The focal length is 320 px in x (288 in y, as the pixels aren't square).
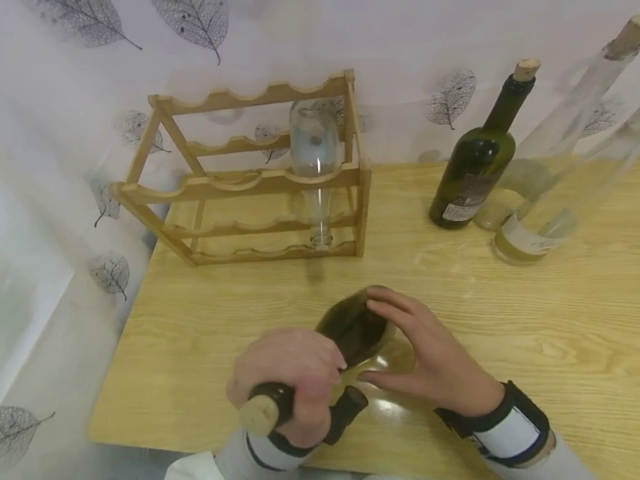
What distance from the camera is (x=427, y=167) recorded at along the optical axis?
0.690 m

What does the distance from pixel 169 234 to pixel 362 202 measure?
303 mm

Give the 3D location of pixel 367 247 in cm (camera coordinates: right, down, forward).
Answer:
(8.7, 1.6, 59.0)

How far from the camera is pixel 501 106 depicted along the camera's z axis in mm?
395

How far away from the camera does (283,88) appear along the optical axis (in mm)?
494

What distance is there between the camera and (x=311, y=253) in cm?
56.8

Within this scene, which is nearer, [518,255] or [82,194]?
[82,194]

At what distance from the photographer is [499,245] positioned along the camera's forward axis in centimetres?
54.1

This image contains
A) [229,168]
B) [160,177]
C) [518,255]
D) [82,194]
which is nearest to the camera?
[82,194]

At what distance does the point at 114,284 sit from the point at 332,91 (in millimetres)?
520

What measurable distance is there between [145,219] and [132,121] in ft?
0.849

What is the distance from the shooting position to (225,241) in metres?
0.644

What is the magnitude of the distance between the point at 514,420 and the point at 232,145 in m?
0.591

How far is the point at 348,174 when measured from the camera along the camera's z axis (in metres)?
0.380

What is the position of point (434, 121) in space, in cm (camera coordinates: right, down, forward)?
(20.6, -23.8, 59.3)

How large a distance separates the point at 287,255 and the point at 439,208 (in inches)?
11.14

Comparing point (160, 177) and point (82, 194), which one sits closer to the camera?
point (82, 194)

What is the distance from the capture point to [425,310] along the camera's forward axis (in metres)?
0.372

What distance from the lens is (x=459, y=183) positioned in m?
0.498

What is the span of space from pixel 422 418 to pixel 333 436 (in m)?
0.216

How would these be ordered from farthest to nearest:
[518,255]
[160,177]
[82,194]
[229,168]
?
[229,168] > [160,177] > [518,255] > [82,194]

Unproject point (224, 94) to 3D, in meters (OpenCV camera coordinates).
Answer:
(-0.153, -0.258, 0.491)
